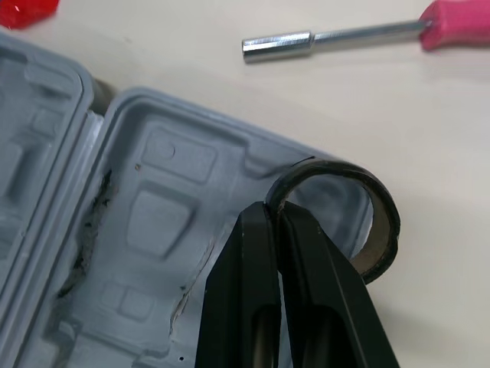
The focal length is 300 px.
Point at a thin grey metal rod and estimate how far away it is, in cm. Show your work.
Position in the image: (295, 44)
Opposite edges: (243, 51), (429, 25)
Span in the image = √((429 − 243)² + (51 − 25)²) = 188 px
Actual span ≈ 8.0 cm
Distance from the camera = focal length × actual span / span in the image = 300 × 8.0 / 188 = 12.8 cm
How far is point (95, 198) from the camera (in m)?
0.128
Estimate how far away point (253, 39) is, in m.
0.134
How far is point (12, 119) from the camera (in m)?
0.134
